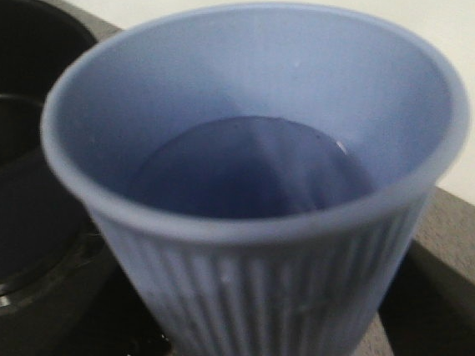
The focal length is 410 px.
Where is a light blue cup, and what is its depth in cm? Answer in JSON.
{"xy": [292, 285], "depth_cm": 6.3}
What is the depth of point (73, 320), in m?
0.07
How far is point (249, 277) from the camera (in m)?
0.06
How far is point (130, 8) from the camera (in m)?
0.49
